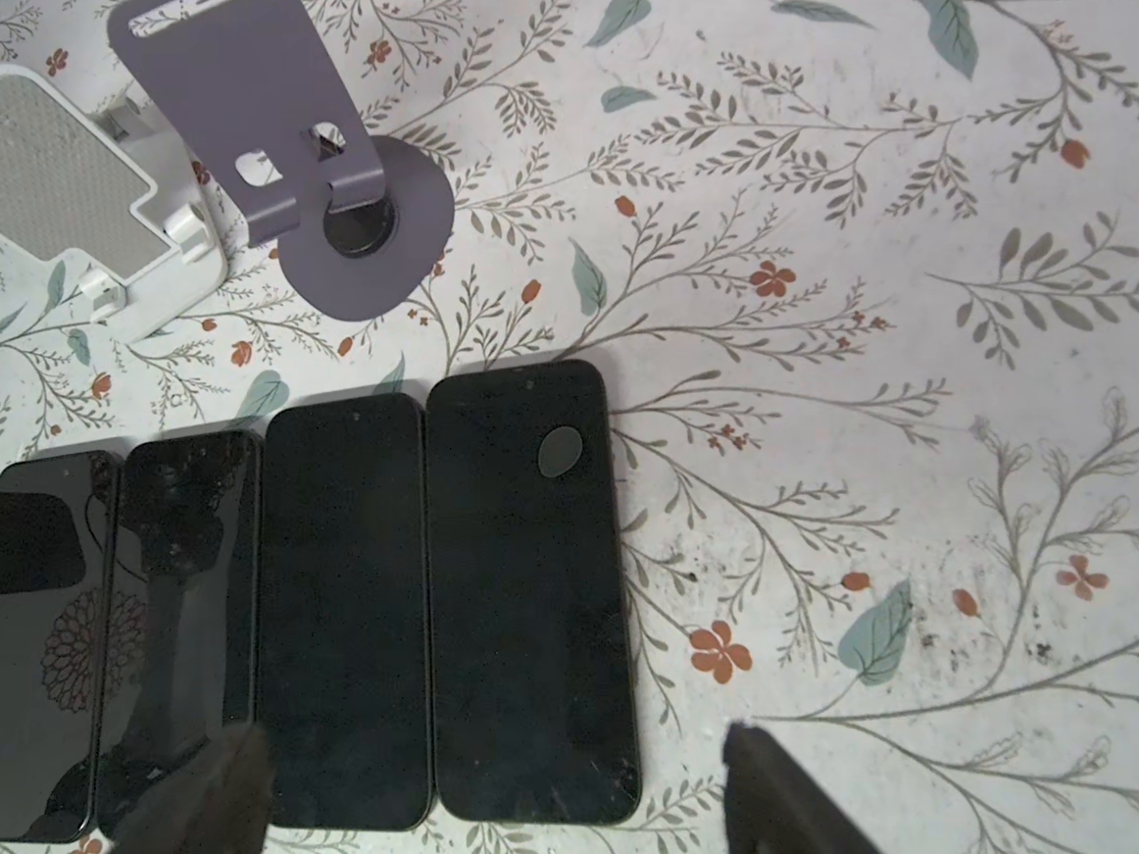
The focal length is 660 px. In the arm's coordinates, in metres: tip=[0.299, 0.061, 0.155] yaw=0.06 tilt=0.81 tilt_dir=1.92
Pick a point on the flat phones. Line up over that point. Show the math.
Flat phones: pixel (346, 624)
Spot straight below the gripper: (607, 675)
Gap right in the image: about -0.097 m
Gap up in the image: about 0.016 m
Image right, in the arm's axes = (cos(yaw), sin(yaw)) = (cos(0.06), sin(0.06)) = (0.998, 0.060)
Image up, in the arm's axes = (-sin(yaw), cos(yaw)) = (-0.060, 0.998)
Move = gap right * image right + gap up * image up = -0.097 * (0.998, 0.060) + 0.016 * (-0.060, 0.998) = (-0.098, 0.010) m
Target = tip + move = (0.299, 0.061) + (-0.098, 0.010) = (0.201, 0.071) m
Distance to move = sqrt((-0.098)^2 + 0.010^2) = 0.099 m
Already lined up (within 0.02 m)? 0.099 >= 0.02, so no
